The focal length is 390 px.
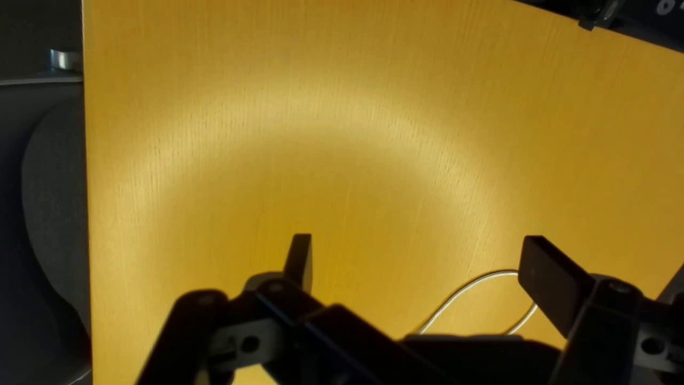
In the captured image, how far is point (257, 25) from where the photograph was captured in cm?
44.4

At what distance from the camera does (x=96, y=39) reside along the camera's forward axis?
437mm

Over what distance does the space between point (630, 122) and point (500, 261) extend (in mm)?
263

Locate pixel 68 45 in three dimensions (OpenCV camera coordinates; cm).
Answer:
(-31.4, -16.9, 44.7)

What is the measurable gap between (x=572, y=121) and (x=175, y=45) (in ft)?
1.67

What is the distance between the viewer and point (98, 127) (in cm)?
48.0

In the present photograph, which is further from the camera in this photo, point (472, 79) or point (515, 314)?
point (515, 314)

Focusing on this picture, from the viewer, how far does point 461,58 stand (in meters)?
0.48

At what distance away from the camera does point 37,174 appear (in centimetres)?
59.2

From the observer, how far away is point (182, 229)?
552 millimetres

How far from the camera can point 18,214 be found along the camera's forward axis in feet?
2.04

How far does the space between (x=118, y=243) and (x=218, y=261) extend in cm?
13.8

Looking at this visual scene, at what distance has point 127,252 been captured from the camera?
1.839 ft

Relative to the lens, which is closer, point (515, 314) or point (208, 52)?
point (208, 52)

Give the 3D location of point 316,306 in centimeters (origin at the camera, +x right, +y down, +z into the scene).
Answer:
(-0.7, 3.0, 10.5)

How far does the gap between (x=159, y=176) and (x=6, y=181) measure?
26.5 cm

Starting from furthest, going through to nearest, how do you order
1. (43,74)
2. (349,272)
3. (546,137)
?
1. (349,272)
2. (546,137)
3. (43,74)

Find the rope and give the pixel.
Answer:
(483,277)
